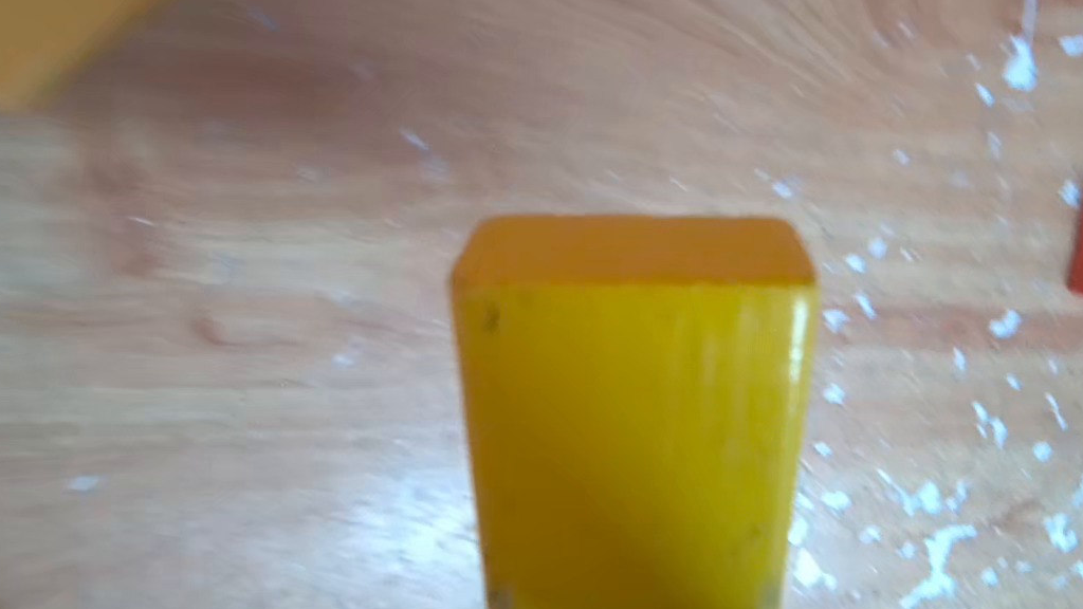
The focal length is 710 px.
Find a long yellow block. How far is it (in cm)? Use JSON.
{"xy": [635, 444], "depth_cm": 6.3}
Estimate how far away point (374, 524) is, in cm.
18.9
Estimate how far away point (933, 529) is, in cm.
24.2
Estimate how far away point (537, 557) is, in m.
0.068
